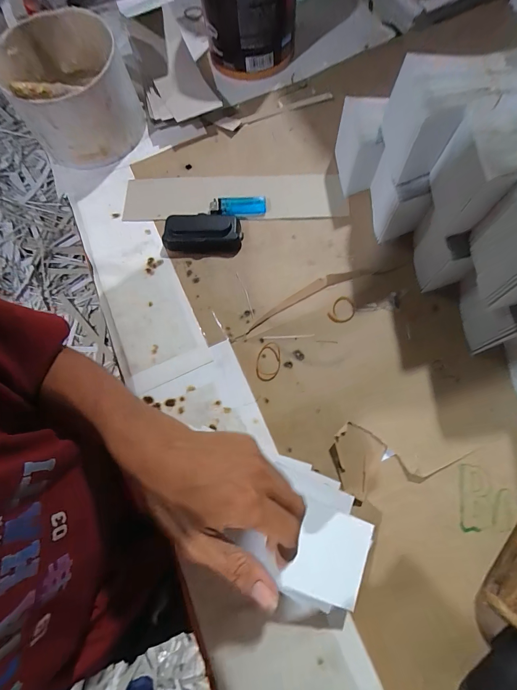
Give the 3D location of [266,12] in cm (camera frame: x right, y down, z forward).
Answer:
(1.2, -47.2, 44.4)

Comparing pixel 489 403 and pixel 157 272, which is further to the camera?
pixel 157 272

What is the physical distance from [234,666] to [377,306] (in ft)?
1.359

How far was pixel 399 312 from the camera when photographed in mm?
402

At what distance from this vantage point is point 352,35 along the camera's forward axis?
60.7 centimetres

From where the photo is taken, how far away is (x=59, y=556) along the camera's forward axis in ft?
0.854

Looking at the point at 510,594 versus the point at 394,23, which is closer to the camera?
the point at 510,594

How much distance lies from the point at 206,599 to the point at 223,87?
0.744 meters

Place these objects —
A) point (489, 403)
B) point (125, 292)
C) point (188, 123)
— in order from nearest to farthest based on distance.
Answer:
point (489, 403) < point (125, 292) < point (188, 123)

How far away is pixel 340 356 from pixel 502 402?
0.189 m

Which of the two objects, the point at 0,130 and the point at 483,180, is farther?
the point at 0,130

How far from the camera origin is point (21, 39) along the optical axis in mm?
464

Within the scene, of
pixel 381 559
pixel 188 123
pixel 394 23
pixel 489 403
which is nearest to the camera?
pixel 381 559

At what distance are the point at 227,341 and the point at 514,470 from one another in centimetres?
35.3

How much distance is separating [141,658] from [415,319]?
1.196m

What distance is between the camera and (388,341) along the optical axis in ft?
1.289

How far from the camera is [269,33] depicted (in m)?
0.472

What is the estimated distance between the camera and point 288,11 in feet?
1.583

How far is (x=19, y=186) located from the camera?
1.276 m

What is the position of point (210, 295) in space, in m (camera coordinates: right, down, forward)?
(-0.064, -0.067, 0.422)

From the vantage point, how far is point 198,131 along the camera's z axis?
1.681 ft

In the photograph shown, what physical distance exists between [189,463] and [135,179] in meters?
0.450

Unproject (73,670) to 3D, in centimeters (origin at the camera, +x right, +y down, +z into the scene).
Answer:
(-19.9, 35.0, 33.6)
